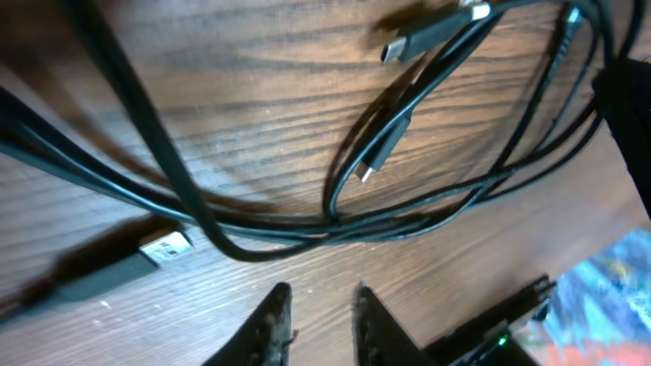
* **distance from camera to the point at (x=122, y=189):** 3.7in
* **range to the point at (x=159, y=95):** 3.4in
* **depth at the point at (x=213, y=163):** 4.2in
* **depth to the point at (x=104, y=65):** 3.0in
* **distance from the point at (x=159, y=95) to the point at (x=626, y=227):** 30.9in
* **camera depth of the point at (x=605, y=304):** 33.5in
